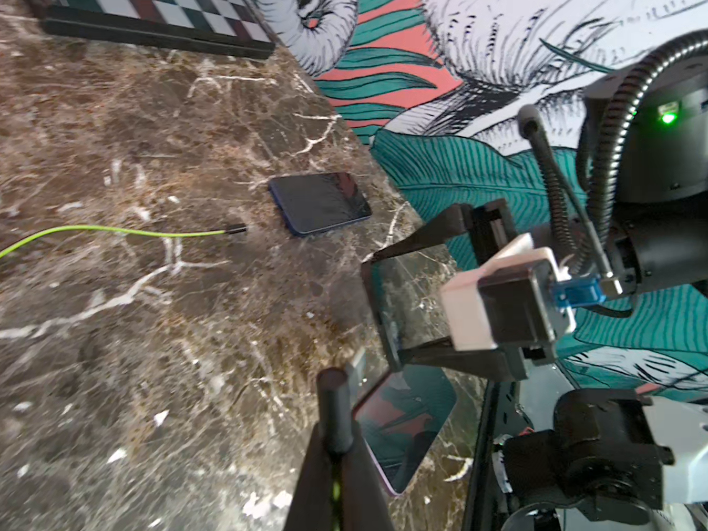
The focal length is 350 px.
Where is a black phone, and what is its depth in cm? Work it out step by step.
Position in the image: (321, 202)
Edges: (314, 174), (327, 230)
Size in pixels = √((327 - 314)² + (230 - 174)²) = 57 px
Actual size ≈ 7.4 cm
Depth = focal length · actual size / size in pixels = 350 · 7.4 / 57 = 45.4 cm
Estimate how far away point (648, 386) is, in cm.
59.3
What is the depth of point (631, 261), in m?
0.209
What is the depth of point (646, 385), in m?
0.593
